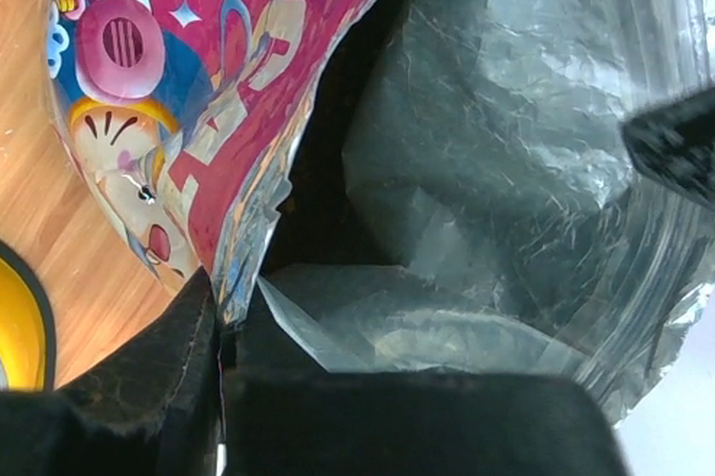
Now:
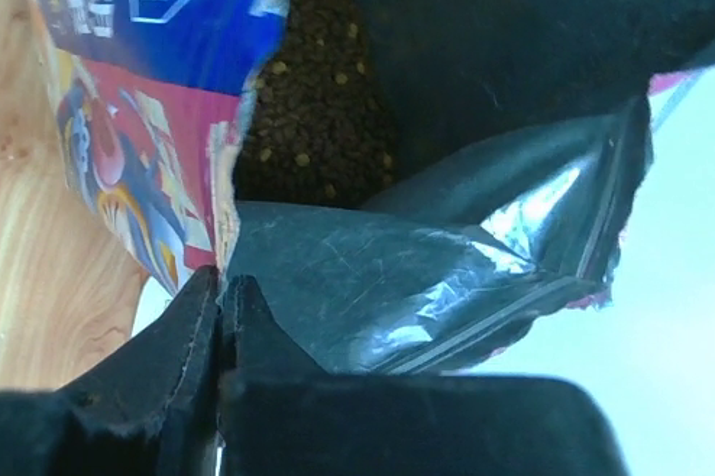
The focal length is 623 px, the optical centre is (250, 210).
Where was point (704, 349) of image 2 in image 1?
out of view
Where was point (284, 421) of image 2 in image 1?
on the gripper
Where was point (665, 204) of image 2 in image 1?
out of view
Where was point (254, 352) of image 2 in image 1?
on the gripper
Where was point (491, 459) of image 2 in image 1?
on the gripper
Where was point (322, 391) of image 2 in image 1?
on the gripper
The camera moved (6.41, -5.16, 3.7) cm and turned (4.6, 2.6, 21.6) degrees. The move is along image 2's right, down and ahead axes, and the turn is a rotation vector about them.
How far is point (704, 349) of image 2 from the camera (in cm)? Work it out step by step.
Same point in image 1: out of view, so can't triangulate
Depth ≈ 46.7 cm
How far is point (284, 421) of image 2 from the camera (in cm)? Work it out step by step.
Same point in image 1: it moves with the camera, so can't triangulate
Depth ≈ 3.2 cm
